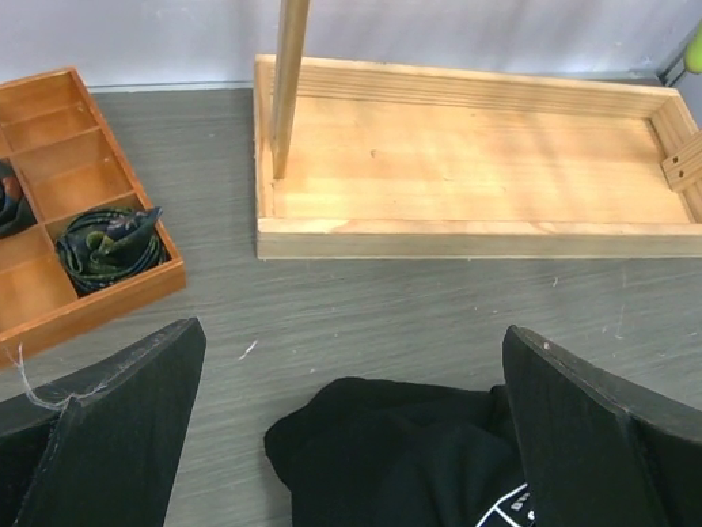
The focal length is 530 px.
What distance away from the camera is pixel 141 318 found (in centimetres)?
48.5

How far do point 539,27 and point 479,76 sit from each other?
14.0 centimetres

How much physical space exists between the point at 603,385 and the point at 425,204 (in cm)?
51.3

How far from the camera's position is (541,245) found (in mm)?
574

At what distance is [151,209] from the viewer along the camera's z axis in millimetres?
442

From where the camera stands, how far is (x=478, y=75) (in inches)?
25.82

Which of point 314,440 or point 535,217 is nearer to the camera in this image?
point 314,440

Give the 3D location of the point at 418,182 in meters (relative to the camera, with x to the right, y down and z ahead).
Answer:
(0.078, -0.093, 0.613)

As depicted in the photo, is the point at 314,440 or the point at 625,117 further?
the point at 625,117

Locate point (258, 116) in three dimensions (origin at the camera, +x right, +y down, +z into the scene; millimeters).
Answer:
(-96, -154, 562)

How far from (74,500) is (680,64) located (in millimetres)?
989

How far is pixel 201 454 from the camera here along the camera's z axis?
438 millimetres

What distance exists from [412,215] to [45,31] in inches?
16.74

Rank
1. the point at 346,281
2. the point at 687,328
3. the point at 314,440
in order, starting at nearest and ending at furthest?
the point at 314,440 → the point at 346,281 → the point at 687,328

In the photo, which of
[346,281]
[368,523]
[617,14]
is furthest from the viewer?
[617,14]

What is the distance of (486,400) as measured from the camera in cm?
33.5

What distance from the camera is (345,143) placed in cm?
62.2

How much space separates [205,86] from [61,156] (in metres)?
0.193

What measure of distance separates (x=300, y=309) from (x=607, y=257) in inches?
14.49

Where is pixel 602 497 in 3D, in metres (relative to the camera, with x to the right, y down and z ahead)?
(0.043, 0.040, 0.088)

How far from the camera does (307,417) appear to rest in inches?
15.20

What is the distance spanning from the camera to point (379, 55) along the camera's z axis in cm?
68.8
